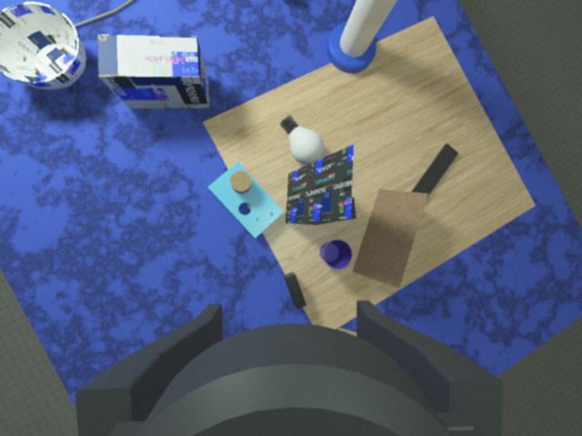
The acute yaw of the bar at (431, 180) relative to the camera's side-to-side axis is 52 deg.
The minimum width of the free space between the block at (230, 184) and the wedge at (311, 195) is 0.2 inches.
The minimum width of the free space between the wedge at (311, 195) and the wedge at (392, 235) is 3.4 inches.
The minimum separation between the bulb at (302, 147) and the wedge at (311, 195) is 0.5 inches.
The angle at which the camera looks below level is 82 deg.
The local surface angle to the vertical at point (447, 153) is 89 deg.
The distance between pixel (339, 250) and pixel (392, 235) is 3.6 inches.
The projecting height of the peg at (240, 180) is 1.1 inches.
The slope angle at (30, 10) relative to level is 82 deg.
